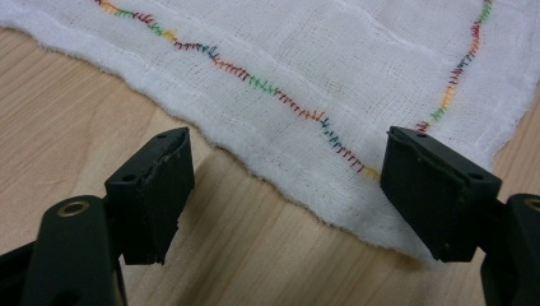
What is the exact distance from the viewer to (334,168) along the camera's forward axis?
4.16 inches

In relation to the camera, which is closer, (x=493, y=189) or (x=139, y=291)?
(x=493, y=189)

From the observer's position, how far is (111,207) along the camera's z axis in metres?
0.064

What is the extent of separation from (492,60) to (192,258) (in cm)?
15.5

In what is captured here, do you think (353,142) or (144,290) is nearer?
(144,290)

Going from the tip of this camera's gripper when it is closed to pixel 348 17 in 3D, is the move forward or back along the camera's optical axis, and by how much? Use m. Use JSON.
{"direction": "forward", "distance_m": 0.021}

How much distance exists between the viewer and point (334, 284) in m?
0.091

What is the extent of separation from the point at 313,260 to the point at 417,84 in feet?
0.287

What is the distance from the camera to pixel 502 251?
0.205ft

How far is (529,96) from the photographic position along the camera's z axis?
4.72 inches

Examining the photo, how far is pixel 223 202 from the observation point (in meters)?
0.100

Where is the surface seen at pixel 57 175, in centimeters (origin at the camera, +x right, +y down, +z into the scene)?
(-7.9, 0.9, 10.2)

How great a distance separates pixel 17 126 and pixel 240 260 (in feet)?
0.337

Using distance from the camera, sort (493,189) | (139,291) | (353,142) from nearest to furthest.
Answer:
(493,189), (139,291), (353,142)

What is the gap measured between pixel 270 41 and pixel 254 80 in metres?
0.023

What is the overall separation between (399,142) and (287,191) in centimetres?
4.2

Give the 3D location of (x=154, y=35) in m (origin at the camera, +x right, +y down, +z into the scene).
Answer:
(-0.053, -0.054, 0.127)

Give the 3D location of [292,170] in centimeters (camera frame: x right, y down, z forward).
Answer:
(0.9, 0.7, 10.5)

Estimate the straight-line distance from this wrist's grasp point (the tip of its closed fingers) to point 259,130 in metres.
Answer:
0.021

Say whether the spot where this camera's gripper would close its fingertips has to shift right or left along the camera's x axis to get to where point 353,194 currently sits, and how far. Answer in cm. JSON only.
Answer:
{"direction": "right", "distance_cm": 2.1}

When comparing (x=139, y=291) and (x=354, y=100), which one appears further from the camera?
(x=354, y=100)

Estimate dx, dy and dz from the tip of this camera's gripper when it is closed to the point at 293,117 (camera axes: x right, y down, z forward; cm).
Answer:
(-0.1, -2.1, 0.1)

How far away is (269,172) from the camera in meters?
0.105

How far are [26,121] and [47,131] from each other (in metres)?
0.011

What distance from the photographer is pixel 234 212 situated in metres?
0.099

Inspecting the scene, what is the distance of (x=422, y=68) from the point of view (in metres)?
0.124

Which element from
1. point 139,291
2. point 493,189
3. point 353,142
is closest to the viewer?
point 493,189
